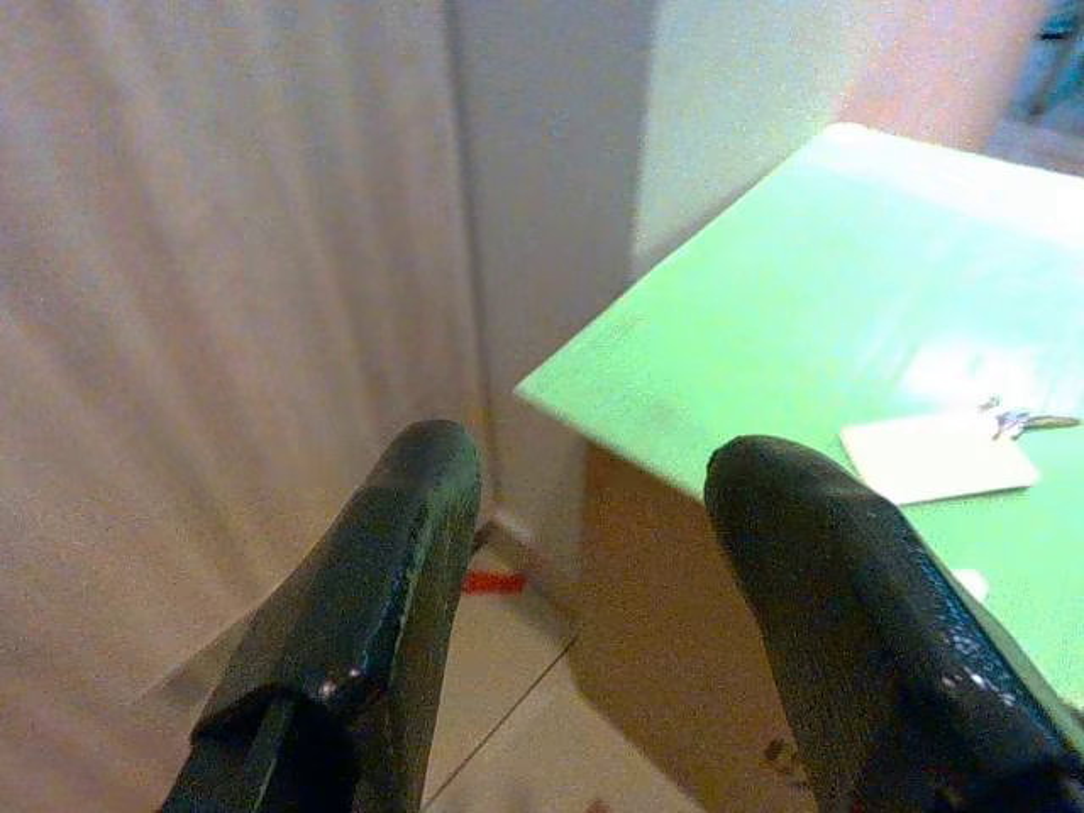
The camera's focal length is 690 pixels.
Q: Longest visible extent of the tag?
[A] 8.8 centimetres [B] 4.0 centimetres
A: [A] 8.8 centimetres
Q: What's the z-distance of the tag from the camera?
[A] 75.3 centimetres [B] 35.3 centimetres
A: [B] 35.3 centimetres
